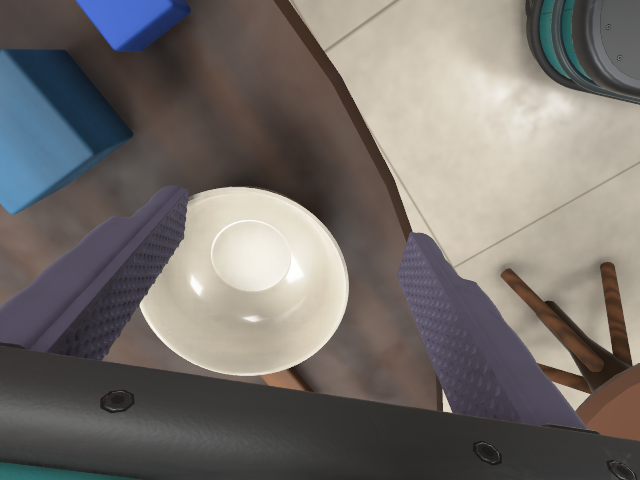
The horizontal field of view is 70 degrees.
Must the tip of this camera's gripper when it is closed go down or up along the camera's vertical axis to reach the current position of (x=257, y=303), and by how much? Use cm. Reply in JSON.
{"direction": "down", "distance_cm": 4.0}

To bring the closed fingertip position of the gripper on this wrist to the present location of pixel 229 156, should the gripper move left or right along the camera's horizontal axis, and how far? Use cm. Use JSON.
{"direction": "left", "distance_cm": 3.8}

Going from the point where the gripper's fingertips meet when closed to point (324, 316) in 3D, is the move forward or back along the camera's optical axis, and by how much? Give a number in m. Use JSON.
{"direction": "forward", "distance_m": 0.033}

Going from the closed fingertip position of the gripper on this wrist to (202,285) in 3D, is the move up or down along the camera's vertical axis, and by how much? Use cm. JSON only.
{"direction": "down", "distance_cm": 2.8}

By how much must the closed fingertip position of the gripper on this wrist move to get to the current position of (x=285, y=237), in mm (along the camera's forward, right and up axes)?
(45, -9, -1)

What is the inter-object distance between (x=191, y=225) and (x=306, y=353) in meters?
0.091

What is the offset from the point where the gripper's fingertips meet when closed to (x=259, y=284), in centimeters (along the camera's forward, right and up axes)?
(5.6, -2.5, -2.8)

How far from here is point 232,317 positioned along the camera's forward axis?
26.3 centimetres

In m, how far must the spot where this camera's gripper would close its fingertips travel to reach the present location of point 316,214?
0.050

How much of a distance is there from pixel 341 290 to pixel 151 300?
9.6cm

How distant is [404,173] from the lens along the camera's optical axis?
1.044 meters

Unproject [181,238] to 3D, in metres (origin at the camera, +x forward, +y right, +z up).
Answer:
(0.199, -0.061, 0.001)

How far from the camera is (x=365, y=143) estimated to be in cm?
24.2

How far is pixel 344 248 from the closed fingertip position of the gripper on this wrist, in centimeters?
6.2

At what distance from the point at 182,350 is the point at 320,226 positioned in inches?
3.91

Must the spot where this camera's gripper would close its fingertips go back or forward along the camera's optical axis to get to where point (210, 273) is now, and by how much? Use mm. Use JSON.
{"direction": "forward", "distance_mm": 51}

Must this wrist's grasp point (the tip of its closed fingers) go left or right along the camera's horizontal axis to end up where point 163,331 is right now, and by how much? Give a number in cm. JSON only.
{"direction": "left", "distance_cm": 7.0}

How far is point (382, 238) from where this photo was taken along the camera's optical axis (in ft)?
0.862

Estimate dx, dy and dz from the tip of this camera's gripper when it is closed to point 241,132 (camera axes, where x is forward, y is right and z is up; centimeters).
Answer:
(2.9, -3.1, 5.4)

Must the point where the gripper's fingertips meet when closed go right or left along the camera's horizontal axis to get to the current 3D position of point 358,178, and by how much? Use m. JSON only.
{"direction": "right", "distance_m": 0.031}
